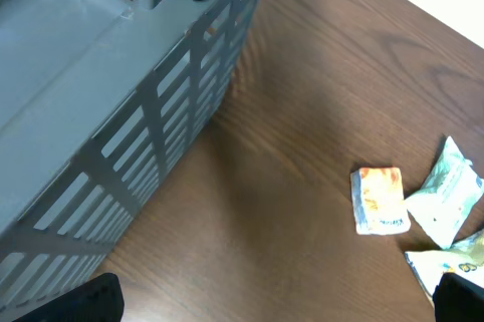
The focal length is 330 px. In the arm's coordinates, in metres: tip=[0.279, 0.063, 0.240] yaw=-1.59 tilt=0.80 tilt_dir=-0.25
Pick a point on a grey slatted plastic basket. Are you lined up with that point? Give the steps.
Grey slatted plastic basket: pixel (64, 163)
Where the gripper would land if it went straight down: (214, 286)
Gap right in the picture ≈ -0.058 m
Gap up in the picture ≈ 0.031 m
Picture right, in the arm's axes = (cos(yaw), sin(yaw)) = (cos(-1.59), sin(-1.59)) = (-0.019, -1.000)
Picture up, in the arm's axes = (-sin(yaw), cos(yaw)) = (1.000, -0.019)
Move = gap right · picture right + gap up · picture up = -0.058 · (-0.019, -1.000) + 0.031 · (1.000, -0.019) = (0.032, 0.057) m
Target = tip + move = (0.279, 0.063) + (0.032, 0.057) = (0.311, 0.120) m
Length of the move = √(0.032² + 0.057²) = 0.065 m
Lined up (within 0.02 m)? 0.065 ≥ 0.02, so no
